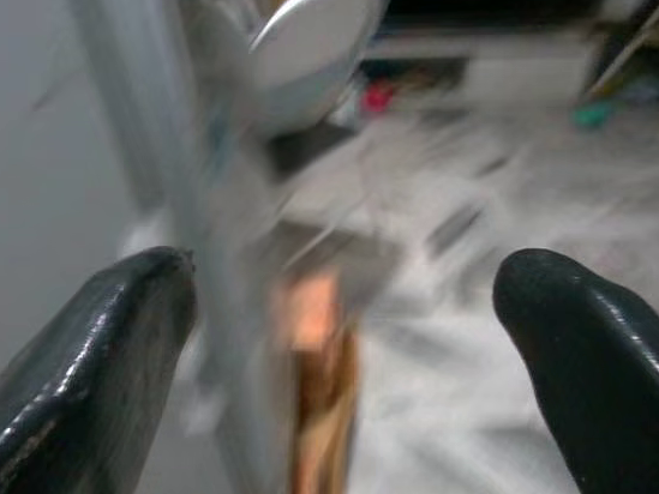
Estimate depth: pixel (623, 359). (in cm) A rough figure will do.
7 cm
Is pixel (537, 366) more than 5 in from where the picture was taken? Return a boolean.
false
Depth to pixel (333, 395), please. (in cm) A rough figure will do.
97 cm
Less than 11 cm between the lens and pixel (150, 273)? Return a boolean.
true
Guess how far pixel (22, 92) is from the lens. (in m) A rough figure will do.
0.28 m
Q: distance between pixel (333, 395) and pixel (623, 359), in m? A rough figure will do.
0.94 m
